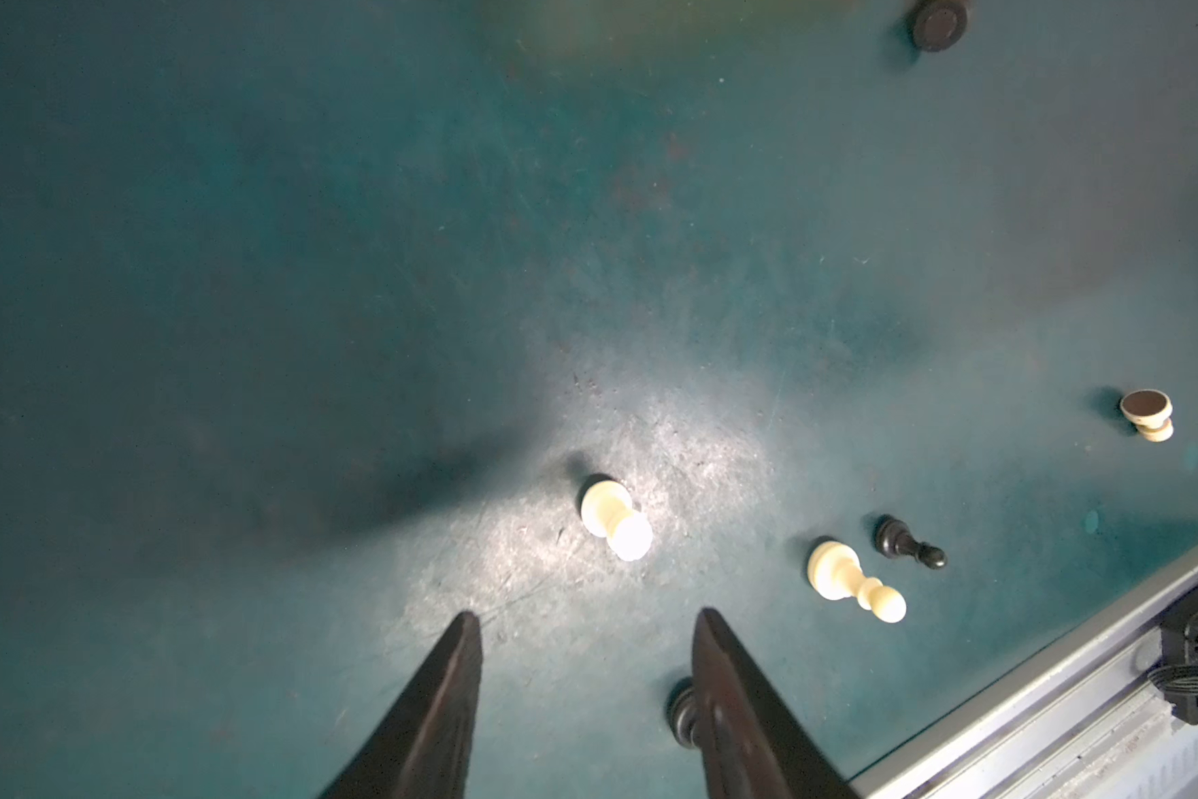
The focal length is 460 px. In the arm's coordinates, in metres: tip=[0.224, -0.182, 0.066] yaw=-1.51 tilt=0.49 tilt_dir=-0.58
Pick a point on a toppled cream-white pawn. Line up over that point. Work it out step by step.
Toppled cream-white pawn: pixel (611, 519)
Spot straight below the gripper: (533, 540)
Error right in the picture ≈ 0.020 m
Error up in the picture ≈ 0.011 m
Picture right, in the arm's axes = (cos(yaw), sin(yaw)) = (cos(-1.51), sin(-1.51)) = (0.061, -0.998)
Picture up, in the arm's axes = (-sin(yaw), cos(yaw)) = (0.998, 0.061)
Move = error right × picture right + error up × picture up = 0.020 × (0.061, -0.998) + 0.011 × (0.998, 0.061) = (0.012, -0.019) m
New position = tip + move = (0.224, -0.182) + (0.012, -0.019) = (0.236, -0.201) m
Length of the move = √(0.012² + (-0.019)²) = 0.022 m
Lined up before moving (within 0.02 m)? 0.022 ≥ 0.02, so no
